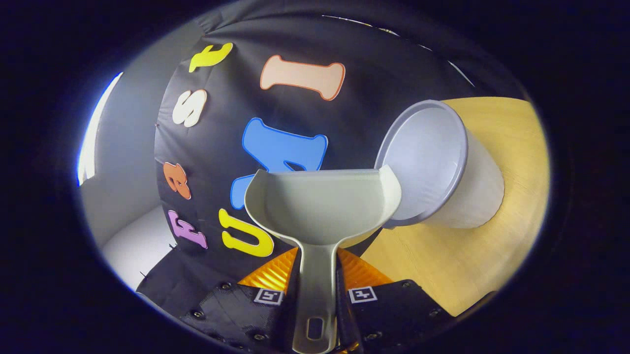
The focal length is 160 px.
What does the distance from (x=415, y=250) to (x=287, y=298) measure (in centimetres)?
44.0

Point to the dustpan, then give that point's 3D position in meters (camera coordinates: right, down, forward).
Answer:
(322, 206), at (0.008, 0.036, 0.188)

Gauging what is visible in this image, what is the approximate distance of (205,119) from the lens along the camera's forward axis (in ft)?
1.615

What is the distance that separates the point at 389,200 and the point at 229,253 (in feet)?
2.857

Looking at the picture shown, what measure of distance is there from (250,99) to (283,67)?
184 mm

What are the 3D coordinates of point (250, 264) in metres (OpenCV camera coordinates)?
(-0.355, 0.511, 0.685)

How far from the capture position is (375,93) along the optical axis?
42.4 centimetres

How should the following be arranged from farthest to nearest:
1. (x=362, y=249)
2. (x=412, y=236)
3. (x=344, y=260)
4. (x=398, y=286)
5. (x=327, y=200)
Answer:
(x=362, y=249) → (x=412, y=236) → (x=327, y=200) → (x=344, y=260) → (x=398, y=286)

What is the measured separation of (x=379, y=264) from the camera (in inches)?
18.68

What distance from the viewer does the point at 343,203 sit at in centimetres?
18.5

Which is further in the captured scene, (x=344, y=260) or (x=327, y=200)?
(x=327, y=200)

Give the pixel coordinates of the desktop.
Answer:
(492, 255)

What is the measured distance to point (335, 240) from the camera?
162 millimetres

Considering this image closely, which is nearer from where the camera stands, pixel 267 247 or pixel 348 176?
pixel 348 176

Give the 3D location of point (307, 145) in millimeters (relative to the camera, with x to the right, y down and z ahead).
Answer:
(-28, -131, 498)

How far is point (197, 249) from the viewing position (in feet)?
2.330

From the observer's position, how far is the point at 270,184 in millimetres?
214

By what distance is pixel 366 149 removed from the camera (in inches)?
19.04

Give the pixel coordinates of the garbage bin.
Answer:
[433,166]

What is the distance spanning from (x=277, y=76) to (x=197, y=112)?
15.64 inches
